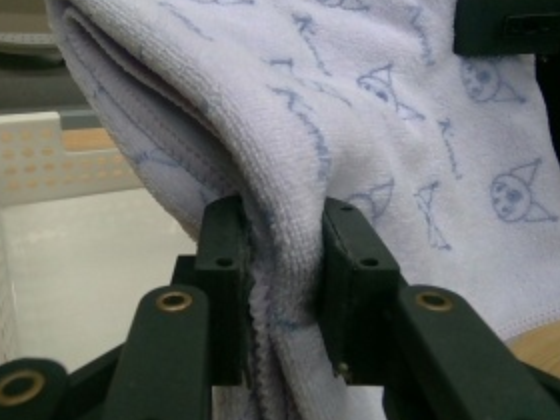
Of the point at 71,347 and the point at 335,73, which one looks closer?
the point at 335,73

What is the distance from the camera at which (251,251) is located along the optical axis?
9.7 cm

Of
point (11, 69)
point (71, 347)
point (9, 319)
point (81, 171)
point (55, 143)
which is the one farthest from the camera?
point (11, 69)

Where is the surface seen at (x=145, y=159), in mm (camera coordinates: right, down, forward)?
(-34, -13, 106)

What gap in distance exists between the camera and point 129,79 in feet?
0.34

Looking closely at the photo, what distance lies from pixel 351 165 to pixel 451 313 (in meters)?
0.06

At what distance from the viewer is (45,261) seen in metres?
0.32

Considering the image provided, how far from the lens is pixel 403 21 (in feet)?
0.61

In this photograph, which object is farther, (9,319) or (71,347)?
(71,347)

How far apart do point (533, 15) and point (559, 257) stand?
0.327 feet

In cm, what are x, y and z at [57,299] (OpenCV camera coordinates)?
(-16.3, 6.5, 30.2)

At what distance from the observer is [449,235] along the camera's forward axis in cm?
17.7

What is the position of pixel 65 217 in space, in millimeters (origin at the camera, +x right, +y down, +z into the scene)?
(-188, 6, 362)

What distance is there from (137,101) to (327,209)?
53 millimetres

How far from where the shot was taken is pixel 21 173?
13.43 inches

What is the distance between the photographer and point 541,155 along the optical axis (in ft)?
0.65

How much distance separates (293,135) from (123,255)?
291mm

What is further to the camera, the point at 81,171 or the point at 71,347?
the point at 81,171

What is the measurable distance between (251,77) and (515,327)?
0.485 feet

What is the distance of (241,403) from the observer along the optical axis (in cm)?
9.4

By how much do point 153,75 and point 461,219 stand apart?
138 millimetres

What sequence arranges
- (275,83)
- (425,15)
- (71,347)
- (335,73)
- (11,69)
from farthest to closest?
(11,69), (71,347), (425,15), (335,73), (275,83)

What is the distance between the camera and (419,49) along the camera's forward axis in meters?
0.18
